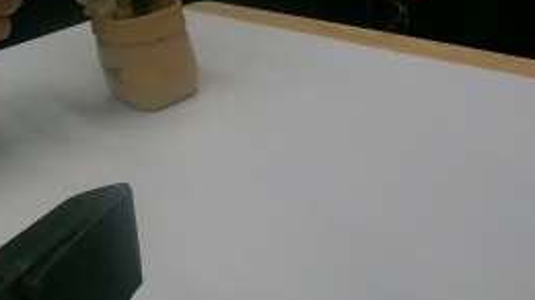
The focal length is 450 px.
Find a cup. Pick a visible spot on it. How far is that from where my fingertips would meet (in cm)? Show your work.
Where the fingertips would meet: at (342, 217), depth ≈ 11.2 cm
Cup: at (143, 44), depth ≈ 33.4 cm
Ahead = object depth − fingertip depth = 33.4 − 11.2 = 22.2 cm
Right of the fingertips ≈ -13.2 cm
Down from the fingertips ≈ -11.4 cm
Total distance = √(ahead² + right² + down²) = √(22.2² + (-13.2)² + (-11.4)²) = 28.2 cm
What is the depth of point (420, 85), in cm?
38.1
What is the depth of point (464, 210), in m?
0.25
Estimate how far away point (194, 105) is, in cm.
37.2
